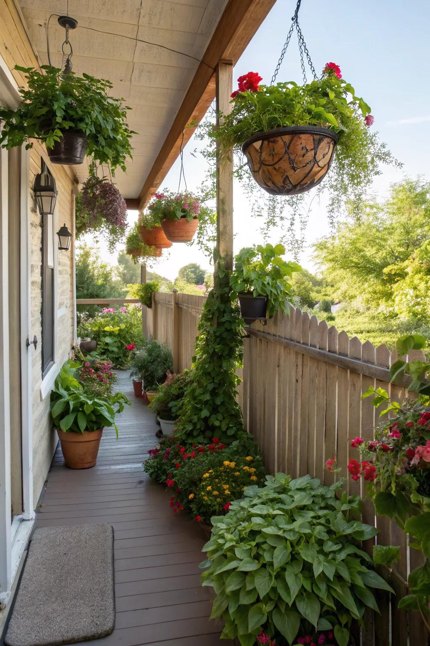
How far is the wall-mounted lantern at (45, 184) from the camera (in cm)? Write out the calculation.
Edges: (42, 159), (53, 214)
Real span ≈ 39.2 cm
Apparent span = √((53 - 42)² + (214 - 159)²) = 56 px
Focal length ≈ 480 px
Depth = focal length · real span / apparent span = 480 · 39.2 / 56 = 336.0 cm
